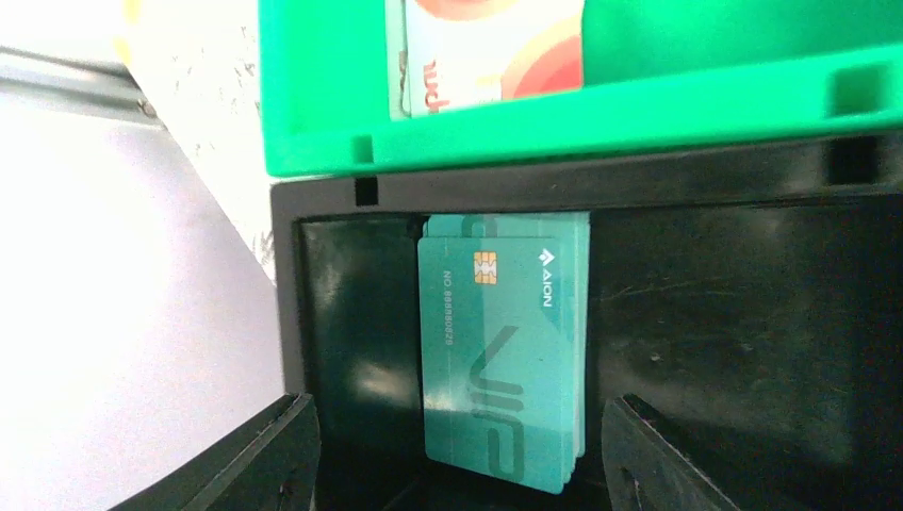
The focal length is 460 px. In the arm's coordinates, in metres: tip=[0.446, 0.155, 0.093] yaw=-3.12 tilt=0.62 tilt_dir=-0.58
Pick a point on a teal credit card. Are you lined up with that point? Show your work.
Teal credit card: at (496, 340)
Going straight down, the gripper lands at: (558, 344)
Gap right in the picture ≈ -0.021 m
Gap up in the picture ≈ -0.001 m
Picture right, in the arm's axes = (cos(yaw), sin(yaw)) = (cos(-3.12), sin(-3.12)) = (-1.000, -0.022)
Picture up, in the arm's axes = (-sin(yaw), cos(yaw)) = (0.022, -1.000)
Move = gap right × picture right + gap up × picture up = -0.021 × (-1.000, -0.022) + (-0.001) × (0.022, -1.000) = (0.021, 0.001) m
Target = tip + move = (0.446, 0.155) + (0.021, 0.001) = (0.467, 0.156) m
Distance to move = √(0.021² + 0.001²) = 0.021 m
Lined up (within 0.02 m)? 0.021 ≥ 0.02, so no
